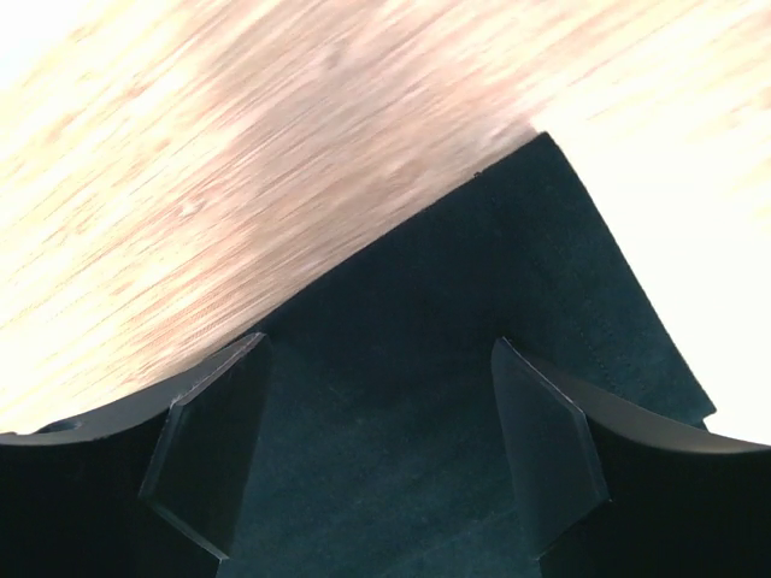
How far apart are the jaw tips and the dark cloth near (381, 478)?

59 mm

